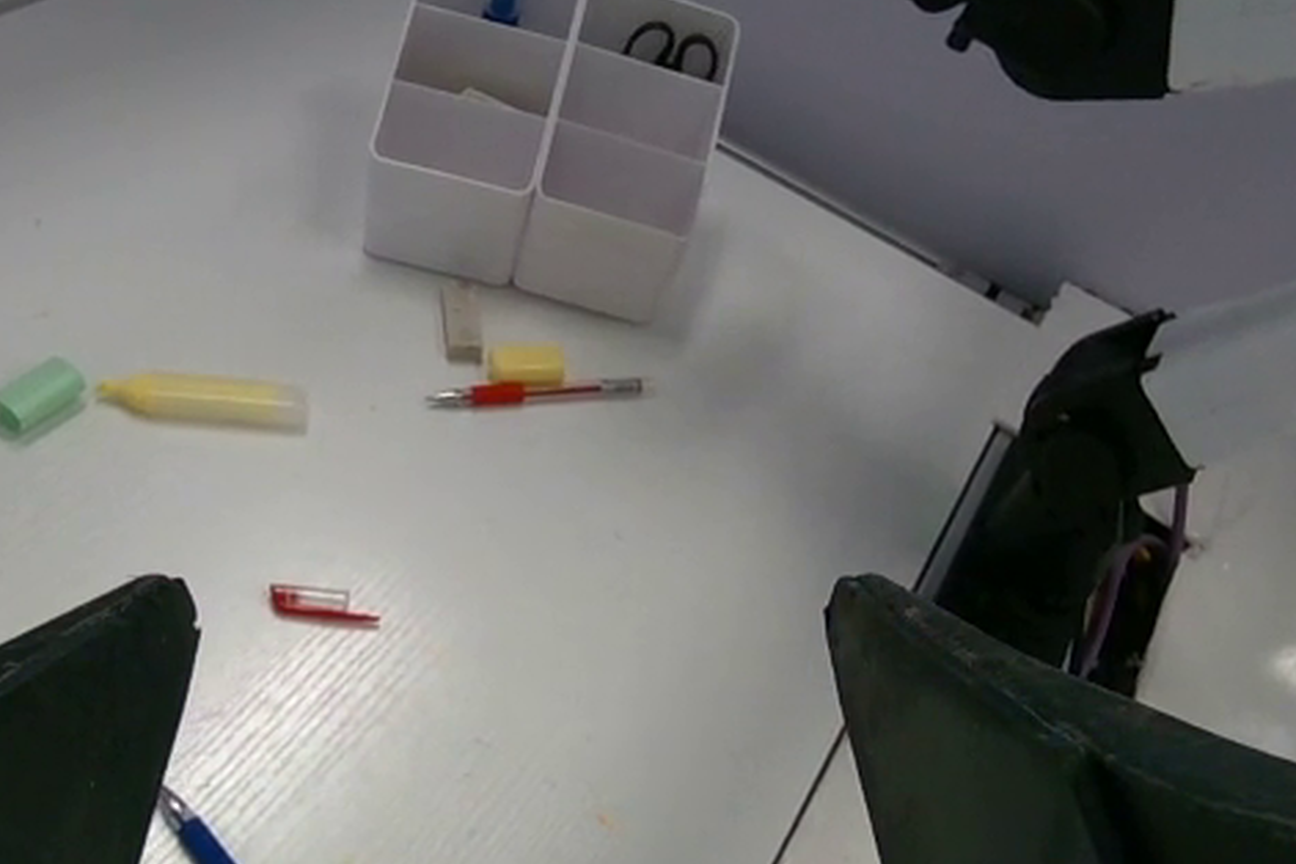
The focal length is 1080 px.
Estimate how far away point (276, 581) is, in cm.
48.9
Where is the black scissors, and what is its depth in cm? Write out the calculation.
Pixel: (672, 56)
Edge pixels: (630, 34), (719, 61)
Apparent size = √((719 − 630)² + (61 − 34)²) = 93 px
True size ≈ 5.8 cm
Depth = focal length × true size ÷ apparent size = 1080 × 5.8 ÷ 93 = 67.4 cm
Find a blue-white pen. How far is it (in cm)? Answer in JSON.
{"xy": [202, 848], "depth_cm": 40.1}
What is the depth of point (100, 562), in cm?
47.6
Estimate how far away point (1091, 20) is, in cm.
39.3
